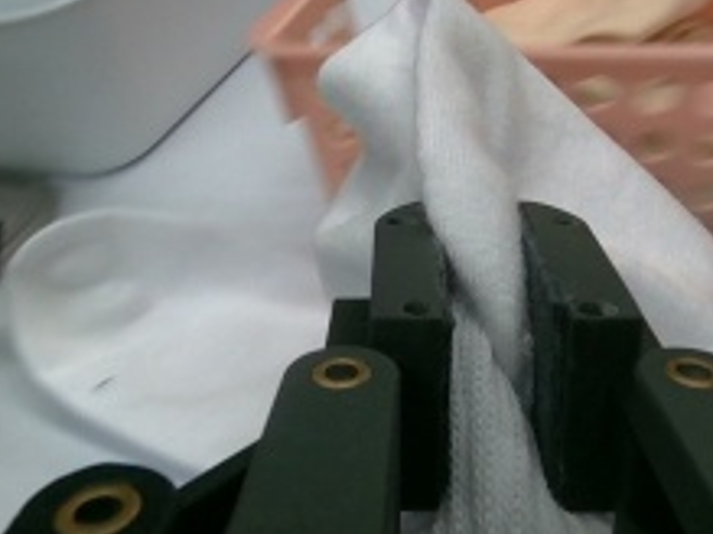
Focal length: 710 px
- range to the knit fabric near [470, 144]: 107 millimeters
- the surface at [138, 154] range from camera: 328 millimeters
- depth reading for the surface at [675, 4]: 266 millimeters
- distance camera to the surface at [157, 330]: 247 millimeters
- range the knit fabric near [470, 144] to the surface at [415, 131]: 13 millimeters
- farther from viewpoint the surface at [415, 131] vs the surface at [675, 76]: the surface at [675, 76]
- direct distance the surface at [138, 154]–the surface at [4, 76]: 61 millimeters
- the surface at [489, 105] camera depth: 128 millimeters
